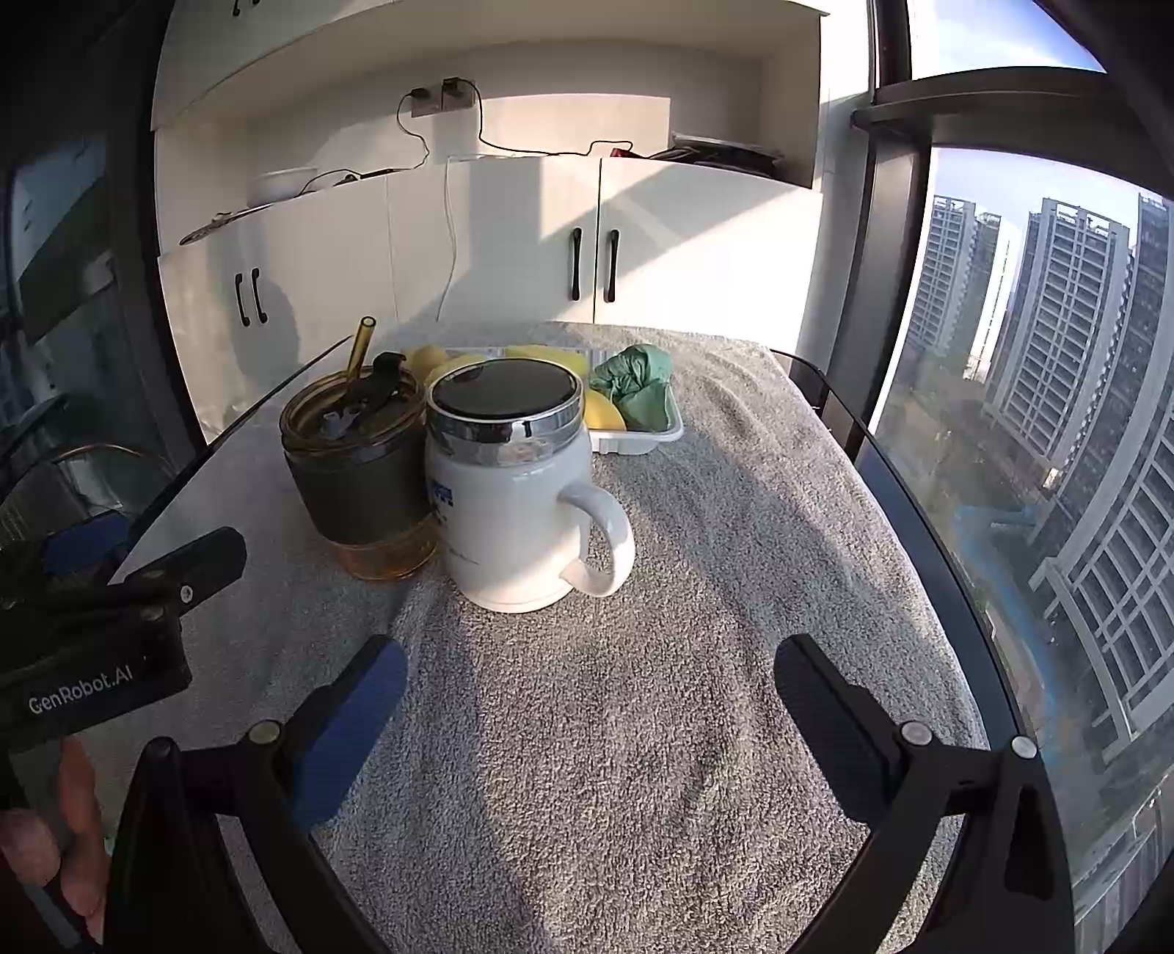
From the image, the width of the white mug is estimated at 7.8 centimetres.
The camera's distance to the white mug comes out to 19.9 centimetres.
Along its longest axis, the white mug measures 13.4 centimetres.
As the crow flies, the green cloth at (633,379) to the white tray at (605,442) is 8.2 centimetres.
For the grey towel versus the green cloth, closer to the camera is the grey towel.
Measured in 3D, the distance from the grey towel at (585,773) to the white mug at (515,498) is 12.9 centimetres.
